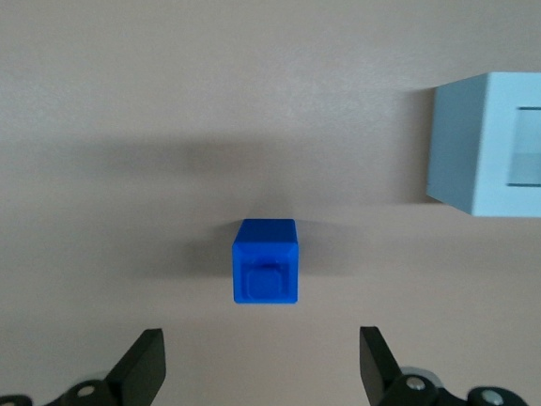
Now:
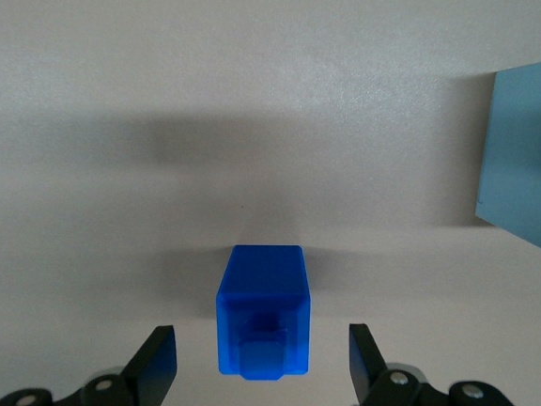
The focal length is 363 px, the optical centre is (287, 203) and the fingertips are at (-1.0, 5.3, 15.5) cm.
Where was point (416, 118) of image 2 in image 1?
[378, 122]
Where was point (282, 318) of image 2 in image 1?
[278, 259]
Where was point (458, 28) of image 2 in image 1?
[407, 55]
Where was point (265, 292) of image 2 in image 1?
[266, 242]
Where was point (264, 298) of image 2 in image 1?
[266, 245]
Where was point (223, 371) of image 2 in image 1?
[237, 300]
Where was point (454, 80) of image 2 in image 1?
[405, 93]
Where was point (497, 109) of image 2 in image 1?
[437, 114]
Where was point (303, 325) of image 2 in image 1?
[293, 264]
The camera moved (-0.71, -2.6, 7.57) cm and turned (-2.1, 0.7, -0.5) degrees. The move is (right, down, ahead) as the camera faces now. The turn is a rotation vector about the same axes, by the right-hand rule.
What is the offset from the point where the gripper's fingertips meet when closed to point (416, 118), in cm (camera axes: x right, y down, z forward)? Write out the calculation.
In image 1: (378, 122)
Lens distortion: small
With the camera's turn undone = (378, 122) rotated by (2.1, -0.7, 0.5) degrees = (375, 109)
Parallax in x = 375 - 416 = -41 px
Pixels from centre = 375 - 287 = 88 px
Depth = (focal length * move right - pixels from centre * move ahead) / parallax = (363 * (-0.71) - 88 * 7.57) / (-41) = (-257.73 - 666.16) / (-41) = -923.89 / (-41) = 22.5 cm
Right of the camera = (x - centre x) * depth / focal length = (416 - 287) * 22.5 / 363 = 8.0 cm
Down from the camera = (y - centre y) * depth / focal length = (118 - 203) * 22.5 / 363 = -5.3 cm
From the fingertips = (right, down, depth) - fingertips = (8.0, -5.3, 22.5) - (-1.0, 5.3, 15.5) = (9.0, -10.6, 7.0) cm
Between the fingers? no
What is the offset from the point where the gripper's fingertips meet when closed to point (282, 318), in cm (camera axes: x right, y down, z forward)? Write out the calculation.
In image 1: (278, 259)
Lens distortion: small
With the camera's turn undone = (278, 259) rotated by (2.1, -0.7, 0.5) degrees = (273, 245)
Parallax in y = 245 - 318 = -73 px
Pixels from centre = 245 - 203 = 42 px
Depth = (focal length * move down - pixels from centre * move ahead) / parallax = (363 * (-2.6) - 42 * 7.57) / (-73) = (-943.8 - 317.94) / (-73) = -1261.74 / (-73) = 17.3 cm
Right of the camera = (x - centre x) * depth / focal length = (282 - 287) * 17.3 / 363 = -0.2 cm
Down from the camera = (y - centre y) * depth / focal length = (318 - 203) * 17.3 / 363 = 5.5 cm
From the fingertips = (right, down, depth) - fingertips = (-0.2, 5.5, 17.3) - (-1.0, 5.3, 15.5) = (0.8, 0.2, 1.8) cm
Between the fingers? no
